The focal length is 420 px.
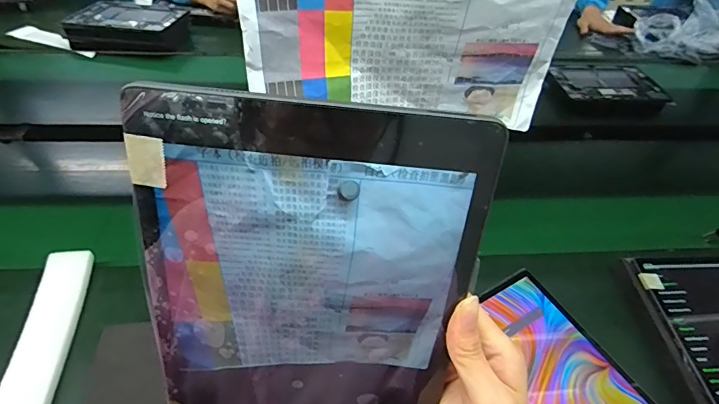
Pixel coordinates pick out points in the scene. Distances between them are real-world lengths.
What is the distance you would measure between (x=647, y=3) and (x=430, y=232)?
1.460 metres

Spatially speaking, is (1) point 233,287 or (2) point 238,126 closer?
(2) point 238,126

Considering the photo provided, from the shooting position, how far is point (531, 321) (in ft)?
1.956

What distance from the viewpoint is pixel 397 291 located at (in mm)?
222

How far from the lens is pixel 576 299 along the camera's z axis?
64.7 cm

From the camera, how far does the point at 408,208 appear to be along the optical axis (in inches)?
7.86

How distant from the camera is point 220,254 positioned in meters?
0.216

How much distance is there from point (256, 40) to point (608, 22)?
1.291m

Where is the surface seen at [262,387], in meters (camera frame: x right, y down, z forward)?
(-0.107, 0.206, 0.462)

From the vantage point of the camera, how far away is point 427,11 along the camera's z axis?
0.369 m

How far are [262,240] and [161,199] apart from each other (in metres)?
0.052

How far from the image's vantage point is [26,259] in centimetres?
64.9

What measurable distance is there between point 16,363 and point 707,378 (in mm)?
847

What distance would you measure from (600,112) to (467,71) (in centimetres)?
71.7

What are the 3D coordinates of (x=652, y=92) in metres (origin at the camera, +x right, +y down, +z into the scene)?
(0.706, -0.263, 1.007)

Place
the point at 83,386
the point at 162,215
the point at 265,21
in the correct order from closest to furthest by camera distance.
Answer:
the point at 162,215, the point at 265,21, the point at 83,386

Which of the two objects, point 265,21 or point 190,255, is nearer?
point 190,255

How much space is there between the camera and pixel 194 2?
50.47 inches

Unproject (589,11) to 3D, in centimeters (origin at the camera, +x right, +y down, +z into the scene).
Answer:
(70.9, -58.6, 128.6)

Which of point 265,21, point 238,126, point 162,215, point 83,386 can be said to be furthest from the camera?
point 83,386

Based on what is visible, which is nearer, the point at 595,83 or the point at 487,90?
the point at 487,90

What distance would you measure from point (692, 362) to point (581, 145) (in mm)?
495

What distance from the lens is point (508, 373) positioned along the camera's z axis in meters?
0.220
